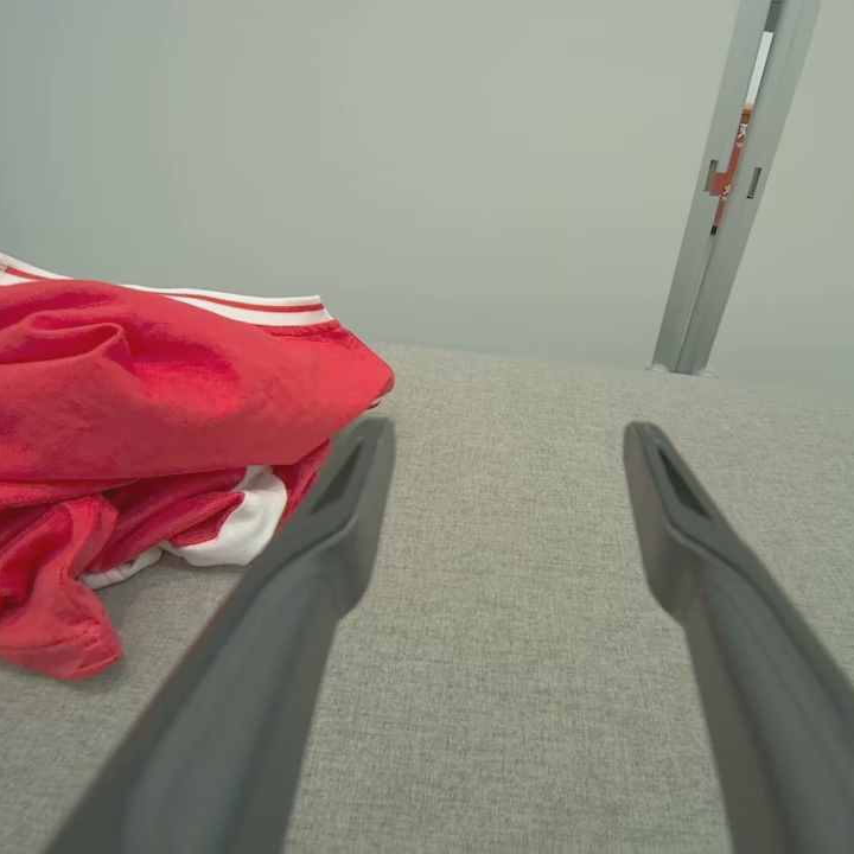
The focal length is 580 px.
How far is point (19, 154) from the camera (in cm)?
69.5
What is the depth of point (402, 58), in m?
0.620
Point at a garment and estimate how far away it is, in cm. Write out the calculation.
Location: (61, 425)
Endpoints: (23, 666), (90, 280)
Size in the image = sqrt((90 - 23)^2 + (666 - 280)^2) = 392 px
Actual size: about 14.2 cm
Depth = focal length * actual size / size in the image = 580 * 14.2 / 392 = 21.0 cm
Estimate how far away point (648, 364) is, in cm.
77.8
